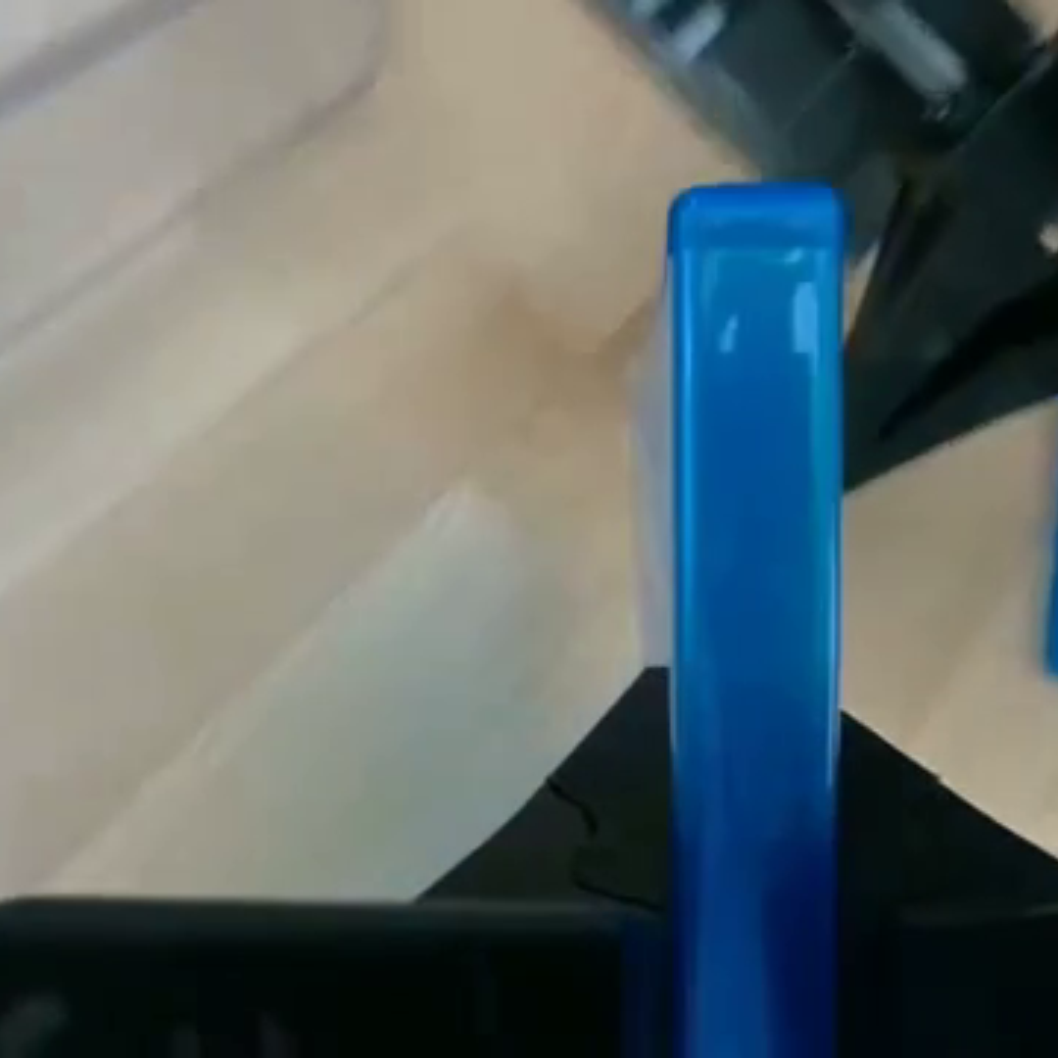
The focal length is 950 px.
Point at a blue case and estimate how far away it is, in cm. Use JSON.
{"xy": [759, 263], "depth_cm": 6.8}
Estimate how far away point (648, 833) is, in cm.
6.6
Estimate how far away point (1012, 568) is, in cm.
30.3
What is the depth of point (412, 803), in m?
0.222
